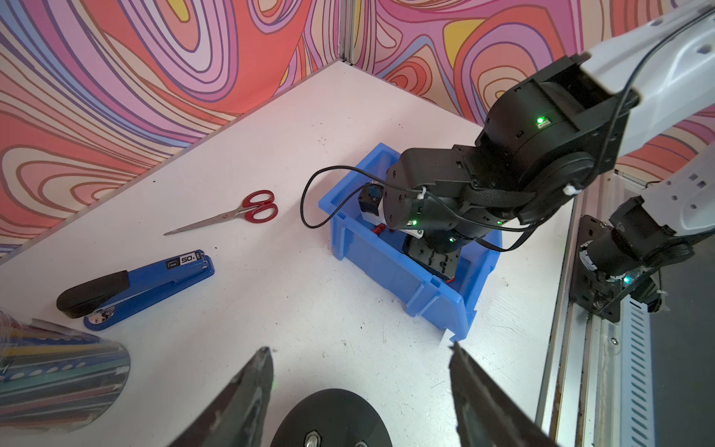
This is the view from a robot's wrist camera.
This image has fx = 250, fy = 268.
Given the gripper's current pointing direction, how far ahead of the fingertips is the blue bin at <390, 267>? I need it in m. Roughly 0.201 meters
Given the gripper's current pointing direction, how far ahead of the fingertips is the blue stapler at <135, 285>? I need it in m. Roughly 0.183 meters
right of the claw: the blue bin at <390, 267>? Yes
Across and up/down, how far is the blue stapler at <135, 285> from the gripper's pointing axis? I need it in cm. Left: 28.1 centimeters; down: 12.2 centimeters
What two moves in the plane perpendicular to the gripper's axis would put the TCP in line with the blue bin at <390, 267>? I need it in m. Right: 0.041 meters; down: 0.110 meters
